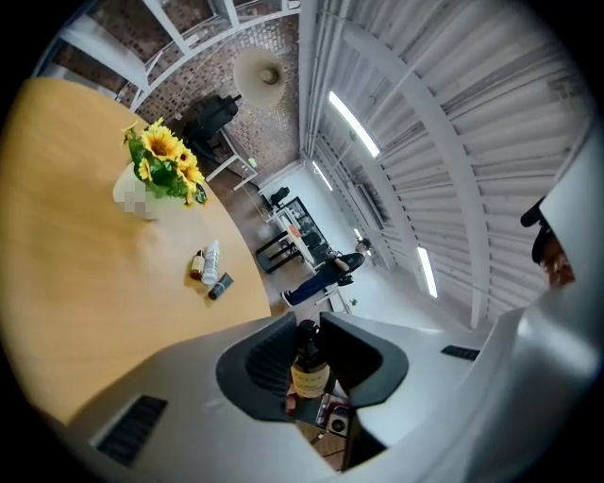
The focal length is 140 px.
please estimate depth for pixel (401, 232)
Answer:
Looks like 287.1 centimetres.
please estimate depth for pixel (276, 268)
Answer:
Looks like 245.6 centimetres.
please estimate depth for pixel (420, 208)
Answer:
Looks like 226.2 centimetres.
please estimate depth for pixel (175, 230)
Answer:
Looks like 29.5 centimetres.
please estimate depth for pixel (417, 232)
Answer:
Looks like 273.1 centimetres.
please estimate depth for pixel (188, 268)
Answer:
Looks like 28.2 centimetres.
